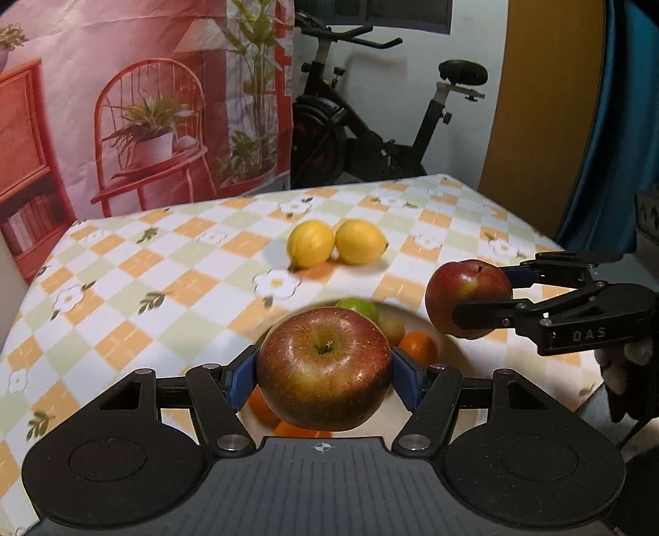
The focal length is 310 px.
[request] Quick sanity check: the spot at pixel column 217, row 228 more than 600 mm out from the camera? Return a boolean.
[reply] False
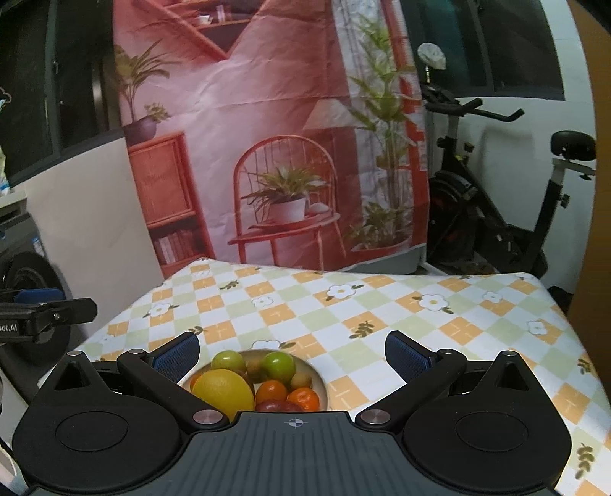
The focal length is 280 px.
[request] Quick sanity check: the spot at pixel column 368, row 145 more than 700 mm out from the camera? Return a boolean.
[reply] True
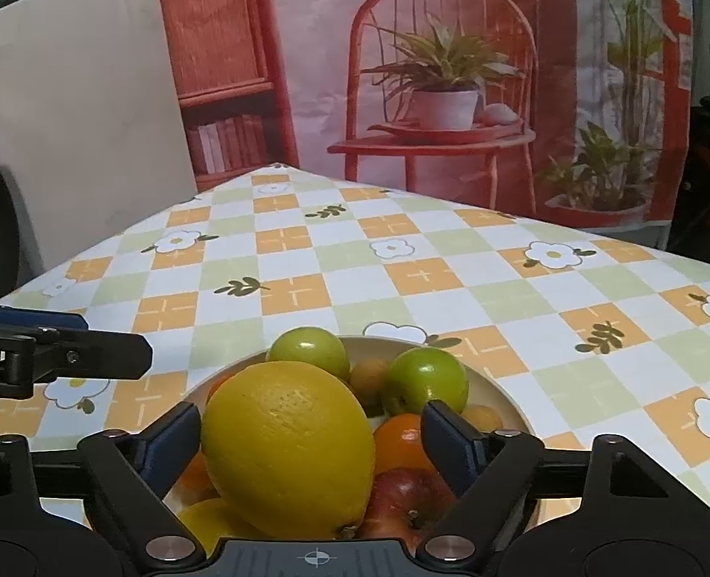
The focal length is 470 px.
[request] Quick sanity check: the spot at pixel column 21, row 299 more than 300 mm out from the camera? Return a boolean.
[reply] True
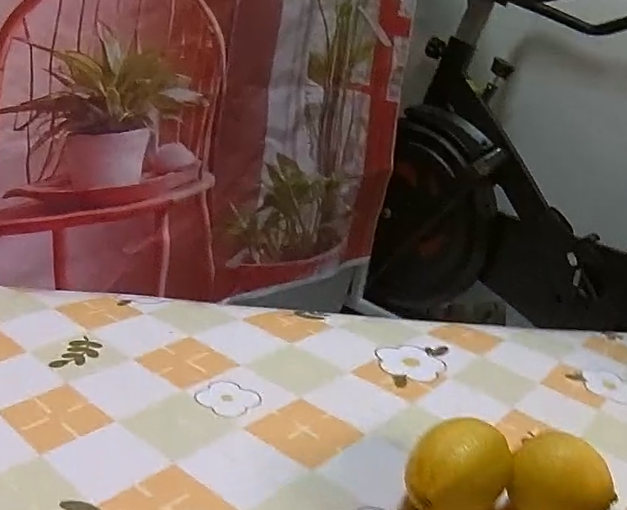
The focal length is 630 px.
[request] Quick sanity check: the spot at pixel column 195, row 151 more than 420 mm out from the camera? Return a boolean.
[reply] True
